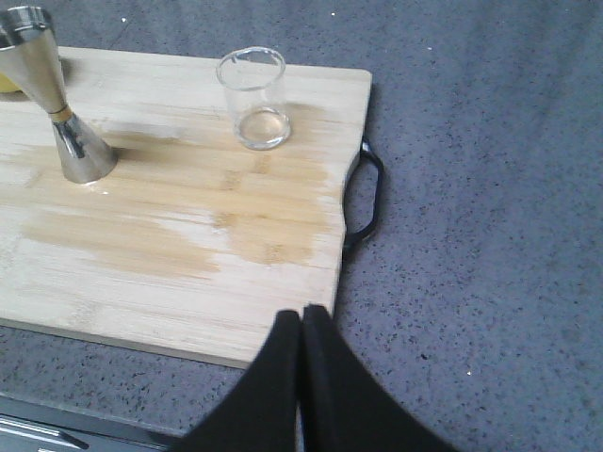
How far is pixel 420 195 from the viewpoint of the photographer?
34.4 cm

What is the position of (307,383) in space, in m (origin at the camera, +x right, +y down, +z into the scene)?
(0.001, 0.032, 0.090)

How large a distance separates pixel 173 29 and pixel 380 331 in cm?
39.8

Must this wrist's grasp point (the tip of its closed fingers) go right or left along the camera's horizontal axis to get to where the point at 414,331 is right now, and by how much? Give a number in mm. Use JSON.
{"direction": "right", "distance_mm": 65}

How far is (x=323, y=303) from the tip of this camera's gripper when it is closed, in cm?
15.8

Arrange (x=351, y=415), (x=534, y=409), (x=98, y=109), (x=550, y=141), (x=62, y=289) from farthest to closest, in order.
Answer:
(x=98, y=109), (x=550, y=141), (x=62, y=289), (x=534, y=409), (x=351, y=415)

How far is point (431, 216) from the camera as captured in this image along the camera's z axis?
13.05 inches

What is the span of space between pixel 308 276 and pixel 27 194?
0.22 meters

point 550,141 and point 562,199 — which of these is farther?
point 550,141

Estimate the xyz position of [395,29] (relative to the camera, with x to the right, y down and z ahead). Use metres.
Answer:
(0.094, -0.194, 0.483)

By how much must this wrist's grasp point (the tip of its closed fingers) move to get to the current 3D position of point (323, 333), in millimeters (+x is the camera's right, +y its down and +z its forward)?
(3, -7, -20)

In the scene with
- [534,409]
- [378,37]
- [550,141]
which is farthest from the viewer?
[378,37]

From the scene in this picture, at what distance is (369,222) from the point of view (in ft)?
1.04

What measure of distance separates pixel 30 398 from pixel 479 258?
284 mm

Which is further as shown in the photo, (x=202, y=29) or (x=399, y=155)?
(x=202, y=29)

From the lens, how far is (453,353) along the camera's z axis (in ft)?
0.88

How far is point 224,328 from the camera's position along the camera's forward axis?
10.55 inches

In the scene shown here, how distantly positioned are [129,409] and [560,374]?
0.24m

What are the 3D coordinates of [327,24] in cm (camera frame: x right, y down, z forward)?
(2.4, -20.6, 49.7)

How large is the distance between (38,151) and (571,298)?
0.40 metres

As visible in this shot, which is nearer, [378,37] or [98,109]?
[98,109]

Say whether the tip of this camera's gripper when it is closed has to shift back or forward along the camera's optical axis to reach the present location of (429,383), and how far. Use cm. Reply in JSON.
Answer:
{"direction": "forward", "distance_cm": 14.1}

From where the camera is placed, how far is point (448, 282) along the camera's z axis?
297 millimetres

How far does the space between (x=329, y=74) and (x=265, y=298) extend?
0.23 meters

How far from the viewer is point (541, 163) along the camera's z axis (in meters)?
0.36

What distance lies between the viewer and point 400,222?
328 mm

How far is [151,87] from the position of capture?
41.4 centimetres
